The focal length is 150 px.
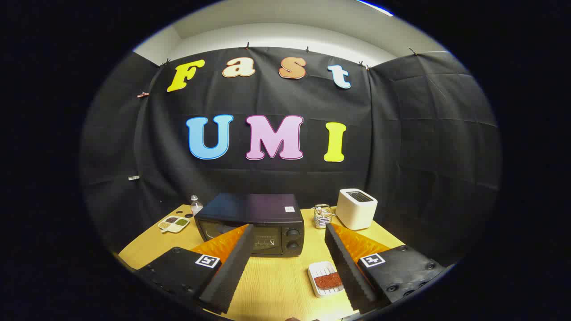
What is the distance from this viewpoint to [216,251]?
0.272 feet

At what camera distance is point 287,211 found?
42.8 centimetres

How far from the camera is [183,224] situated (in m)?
0.51

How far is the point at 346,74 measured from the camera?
93.8 centimetres

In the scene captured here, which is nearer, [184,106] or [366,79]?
[184,106]

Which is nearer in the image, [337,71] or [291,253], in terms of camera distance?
[291,253]

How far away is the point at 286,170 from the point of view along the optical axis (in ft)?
3.06

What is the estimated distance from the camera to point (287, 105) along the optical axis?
887 mm

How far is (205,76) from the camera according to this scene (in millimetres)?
733

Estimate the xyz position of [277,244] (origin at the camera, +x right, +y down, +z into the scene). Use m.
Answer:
(-0.038, 0.273, 0.386)

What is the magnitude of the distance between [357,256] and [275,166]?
856 millimetres

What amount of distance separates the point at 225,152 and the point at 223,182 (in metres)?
0.22

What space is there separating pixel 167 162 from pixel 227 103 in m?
0.62

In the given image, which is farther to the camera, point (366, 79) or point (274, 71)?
point (366, 79)

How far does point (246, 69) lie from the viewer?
31.05 inches

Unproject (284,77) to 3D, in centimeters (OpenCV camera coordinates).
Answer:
(-3.4, -71.9, 85.4)

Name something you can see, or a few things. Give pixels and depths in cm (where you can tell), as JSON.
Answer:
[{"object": "black toaster oven", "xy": [254, 207], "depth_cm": 45.0}, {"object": "white pop-up toaster", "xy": [356, 208], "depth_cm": 53.5}, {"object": "small wire basket", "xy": [322, 216]}, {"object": "small bottle", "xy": [196, 204], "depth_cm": 49.6}, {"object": "wooden table", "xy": [276, 285]}]

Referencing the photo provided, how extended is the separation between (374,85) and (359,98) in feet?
0.85
